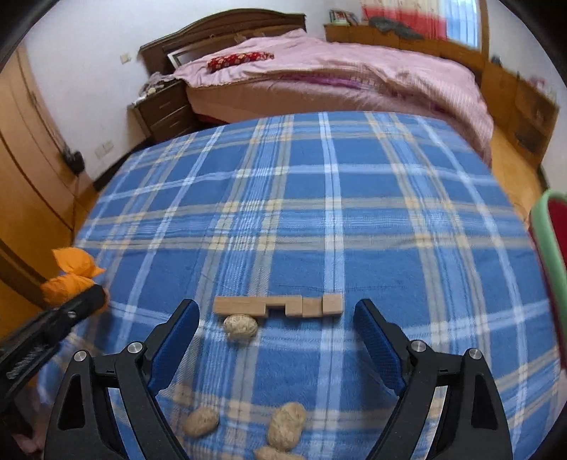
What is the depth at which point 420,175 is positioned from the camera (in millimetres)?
170

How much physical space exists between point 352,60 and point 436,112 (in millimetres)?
401

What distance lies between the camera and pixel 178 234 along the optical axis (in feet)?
0.576

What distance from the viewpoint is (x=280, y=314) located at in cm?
12.3

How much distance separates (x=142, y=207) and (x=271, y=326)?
0.651 ft

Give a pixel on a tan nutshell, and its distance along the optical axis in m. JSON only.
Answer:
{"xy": [240, 326], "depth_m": 0.110}

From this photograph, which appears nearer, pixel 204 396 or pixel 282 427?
pixel 282 427

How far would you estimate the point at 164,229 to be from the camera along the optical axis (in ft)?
0.597

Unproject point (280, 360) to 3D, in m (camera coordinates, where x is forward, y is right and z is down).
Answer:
(0.108, 0.001, 0.064)

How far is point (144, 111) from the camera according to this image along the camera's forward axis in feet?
3.804

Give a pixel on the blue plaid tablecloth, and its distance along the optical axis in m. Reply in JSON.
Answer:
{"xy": [319, 212], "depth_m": 0.162}

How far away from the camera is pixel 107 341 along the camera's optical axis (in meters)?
0.124

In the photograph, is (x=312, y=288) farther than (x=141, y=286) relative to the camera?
No

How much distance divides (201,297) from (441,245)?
0.570ft

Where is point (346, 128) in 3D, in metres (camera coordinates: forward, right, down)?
(0.234, 0.083, -0.140)

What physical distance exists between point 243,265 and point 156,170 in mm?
218

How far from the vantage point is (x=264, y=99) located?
2.945 feet

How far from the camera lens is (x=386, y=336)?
0.247 ft

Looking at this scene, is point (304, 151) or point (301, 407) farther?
point (304, 151)
